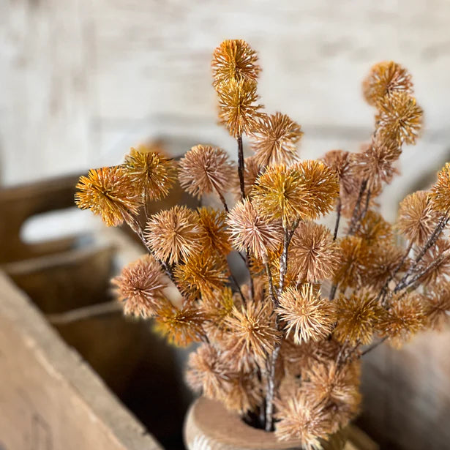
What's the z-distance of the dried floral arrangement from the camera (centimetres)? Roughly is fine. -> 88
Camera distance of the spot at (x=62, y=444) (centimetres)? Roughly is fine. -> 116
What's the camera depth reading for the spiky seed pod at (x=108, y=195) (centimetres)? Roughly is fine. -> 86
What's the length of the vector from the spot at (x=62, y=444) to the spot at (x=295, y=405) (centimetres)? Roughly is fine. -> 27
Estimate depth: the spot at (x=295, y=405). Answer in centimetres. Roughly is fine. -> 96
How far does the dried floral arrangement at (x=292, y=252) sit from the spot at (x=391, y=102) (centimetres)? Roughly is fine. -> 13
Need depth of the spot at (x=391, y=102) from the camera. Answer in centimetres. Roughly is fine. -> 94
Checking: how far is the spot at (x=70, y=325) from my camera right now (centimetres)? Roughly is fine. -> 127
